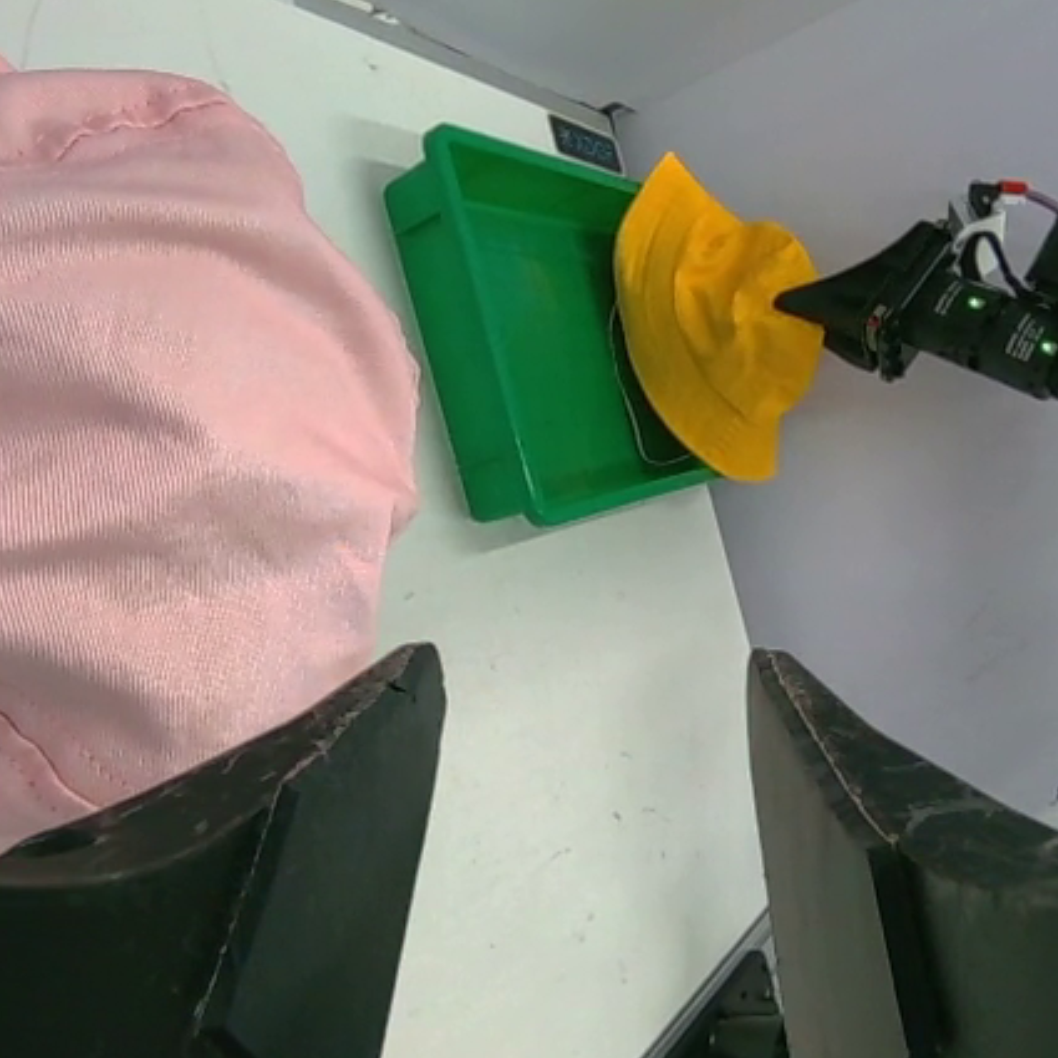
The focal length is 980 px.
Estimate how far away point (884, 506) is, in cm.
89.1
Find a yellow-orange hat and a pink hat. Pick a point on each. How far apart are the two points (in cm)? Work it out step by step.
Yellow-orange hat: at (725, 364), depth ~ 75.7 cm
Pink hat: at (133, 399), depth ~ 17.0 cm
Difference in the image plane ~ 20.4 cm
Depth difference = 75.7 - 17.0 = 58.7 cm
Distance = sqrt(difference in the image plane**2 + depth difference**2) = sqrt(20.4**2 + 58.7**2) = 62.1 cm
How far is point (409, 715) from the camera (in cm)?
12.8
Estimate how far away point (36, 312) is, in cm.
16.0
